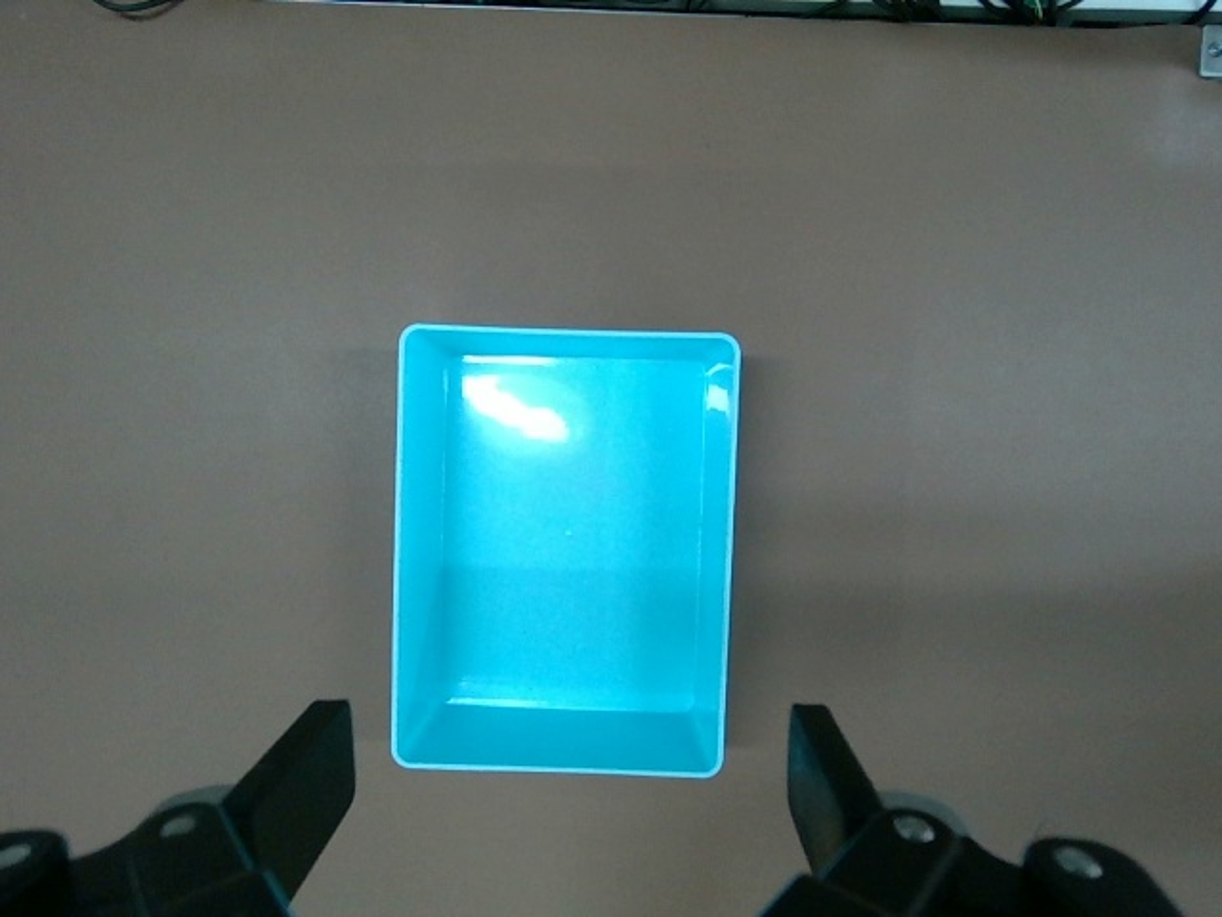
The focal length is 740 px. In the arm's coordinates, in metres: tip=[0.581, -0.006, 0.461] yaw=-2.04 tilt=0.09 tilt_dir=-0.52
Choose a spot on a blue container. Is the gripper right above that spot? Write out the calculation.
Blue container: at (422, 554)
Going straight down, the gripper lands at: (604, 538)
Error right in the picture ≈ -0.142 m
Error up in the picture ≈ -0.005 m
Picture right, in the arm's axes = (cos(yaw), sin(yaw)) = (cos(-2.04), sin(-2.04)) = (-0.452, -0.892)
Picture up, in the arm's axes = (-sin(yaw), cos(yaw)) = (0.892, -0.452)
Move = error right * picture right + error up * picture up = -0.142 * (-0.452, -0.892) + (-0.005) * (0.892, -0.452) = (0.060, 0.129) m
Goal = tip + move = (0.581, -0.006) + (0.060, 0.129) = (0.641, 0.123) m
Length of the move = sqrt(0.060^2 + 0.129^2) = 0.142 m
Lined up (within 0.02 m)? 0.142 >= 0.02, so no
